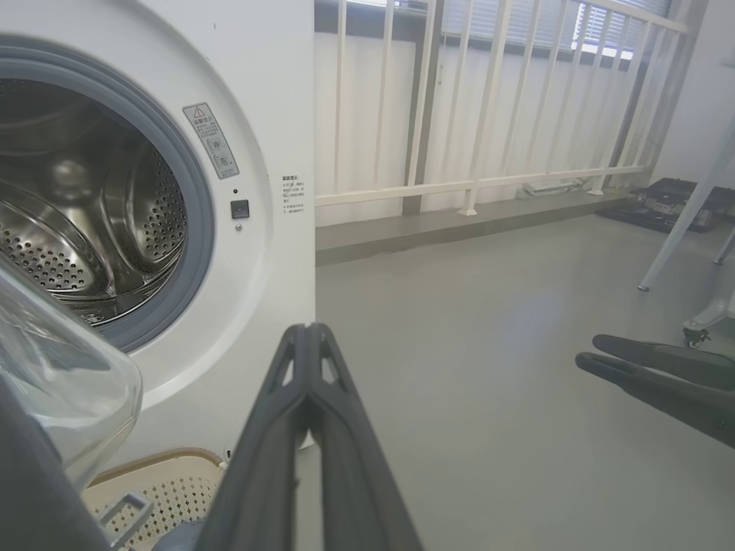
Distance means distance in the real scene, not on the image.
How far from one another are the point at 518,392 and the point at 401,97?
42.80 inches

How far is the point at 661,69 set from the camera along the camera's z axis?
6.431 feet

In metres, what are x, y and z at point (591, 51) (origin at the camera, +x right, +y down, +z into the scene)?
(0.934, -0.940, 1.668)

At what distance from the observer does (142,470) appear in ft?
1.55

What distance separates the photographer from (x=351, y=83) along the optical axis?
132.0 centimetres

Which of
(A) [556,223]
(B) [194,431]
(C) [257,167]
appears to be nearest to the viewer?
(C) [257,167]

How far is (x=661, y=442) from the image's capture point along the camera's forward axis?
770mm

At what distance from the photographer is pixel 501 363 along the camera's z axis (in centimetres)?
95.3

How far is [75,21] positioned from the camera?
274 mm

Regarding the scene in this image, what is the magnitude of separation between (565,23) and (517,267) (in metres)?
0.96

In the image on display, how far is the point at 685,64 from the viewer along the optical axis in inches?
79.15

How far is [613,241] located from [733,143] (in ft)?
2.38

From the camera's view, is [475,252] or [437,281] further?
[475,252]

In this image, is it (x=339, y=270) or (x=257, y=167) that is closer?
(x=257, y=167)

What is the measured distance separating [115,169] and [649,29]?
2255 millimetres

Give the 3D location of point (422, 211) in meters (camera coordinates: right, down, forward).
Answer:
(0.245, -0.292, 1.806)

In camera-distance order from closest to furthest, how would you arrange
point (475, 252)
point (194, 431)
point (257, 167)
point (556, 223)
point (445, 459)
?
point (257, 167) < point (194, 431) < point (445, 459) < point (475, 252) < point (556, 223)

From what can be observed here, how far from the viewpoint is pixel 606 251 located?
170.5 cm

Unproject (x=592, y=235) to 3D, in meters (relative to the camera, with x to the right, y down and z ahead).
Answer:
(1.030, -0.185, 1.886)

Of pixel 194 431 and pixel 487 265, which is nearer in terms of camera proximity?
pixel 194 431

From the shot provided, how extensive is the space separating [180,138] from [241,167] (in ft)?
0.23

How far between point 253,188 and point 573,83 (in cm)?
178.4

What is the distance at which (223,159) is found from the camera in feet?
1.29
